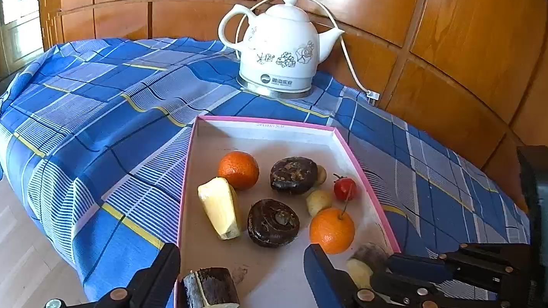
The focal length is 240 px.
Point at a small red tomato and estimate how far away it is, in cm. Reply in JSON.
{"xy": [344, 187], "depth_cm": 23.6}
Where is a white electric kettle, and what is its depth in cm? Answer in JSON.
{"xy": [282, 48], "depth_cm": 34.8}
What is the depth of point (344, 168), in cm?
27.4
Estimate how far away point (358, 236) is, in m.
0.216
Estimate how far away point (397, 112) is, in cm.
49.0
